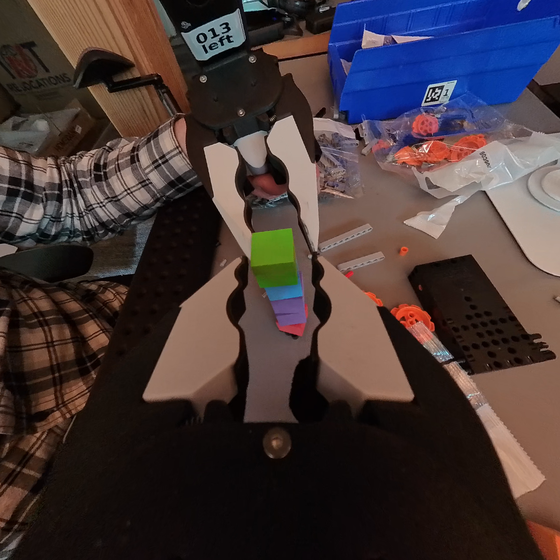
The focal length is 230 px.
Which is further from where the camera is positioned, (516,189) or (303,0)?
(303,0)

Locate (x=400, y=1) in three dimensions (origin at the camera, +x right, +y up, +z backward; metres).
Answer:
(0.213, 0.491, -0.414)

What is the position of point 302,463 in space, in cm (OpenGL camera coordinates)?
(0.4, -3.6, -4.6)

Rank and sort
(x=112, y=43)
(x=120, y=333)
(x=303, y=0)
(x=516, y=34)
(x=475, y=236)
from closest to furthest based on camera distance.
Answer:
(x=120, y=333)
(x=475, y=236)
(x=516, y=34)
(x=112, y=43)
(x=303, y=0)

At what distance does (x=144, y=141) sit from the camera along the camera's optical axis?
0.287 m

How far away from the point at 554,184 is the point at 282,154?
342 millimetres

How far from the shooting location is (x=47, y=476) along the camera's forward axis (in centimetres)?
23.8

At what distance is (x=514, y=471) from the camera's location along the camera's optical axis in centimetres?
16.7

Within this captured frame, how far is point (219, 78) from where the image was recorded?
0.582 ft

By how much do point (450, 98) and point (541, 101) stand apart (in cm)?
16.3

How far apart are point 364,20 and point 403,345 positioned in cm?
62.2

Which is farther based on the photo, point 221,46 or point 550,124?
point 550,124

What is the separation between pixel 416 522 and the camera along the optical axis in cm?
4.0

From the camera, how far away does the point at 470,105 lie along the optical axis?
1.156ft

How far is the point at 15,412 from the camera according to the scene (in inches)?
8.31

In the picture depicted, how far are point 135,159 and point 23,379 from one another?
267mm

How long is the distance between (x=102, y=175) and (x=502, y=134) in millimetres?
529

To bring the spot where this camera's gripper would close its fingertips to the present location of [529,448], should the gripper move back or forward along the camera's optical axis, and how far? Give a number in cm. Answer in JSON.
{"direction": "forward", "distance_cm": 2.6}

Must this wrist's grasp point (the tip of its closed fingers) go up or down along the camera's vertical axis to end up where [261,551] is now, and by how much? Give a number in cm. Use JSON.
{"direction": "down", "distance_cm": 5.7}

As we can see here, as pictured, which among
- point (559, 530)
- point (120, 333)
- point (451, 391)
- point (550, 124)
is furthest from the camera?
point (550, 124)

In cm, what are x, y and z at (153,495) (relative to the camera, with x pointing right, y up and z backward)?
(-2.3, -3.9, -4.2)

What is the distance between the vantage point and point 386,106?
0.384 m

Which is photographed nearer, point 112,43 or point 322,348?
point 322,348

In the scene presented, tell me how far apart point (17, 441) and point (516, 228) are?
0.554 metres

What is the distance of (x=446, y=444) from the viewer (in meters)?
0.053

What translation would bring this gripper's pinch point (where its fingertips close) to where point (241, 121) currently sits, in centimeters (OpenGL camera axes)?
(-2.9, 10.5, -2.5)

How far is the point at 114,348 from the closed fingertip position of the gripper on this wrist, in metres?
0.211
